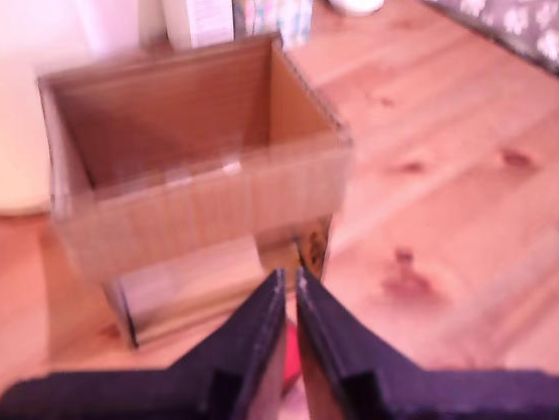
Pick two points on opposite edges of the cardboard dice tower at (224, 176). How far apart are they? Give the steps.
Physical span ≈ 13.9 cm
Edges: (52, 219), (351, 146)
Apparent span = √((351 − 52)² + (219 − 146)²) = 308 px
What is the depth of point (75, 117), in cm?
28.7
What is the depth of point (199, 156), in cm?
34.7
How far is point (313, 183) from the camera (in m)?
0.240
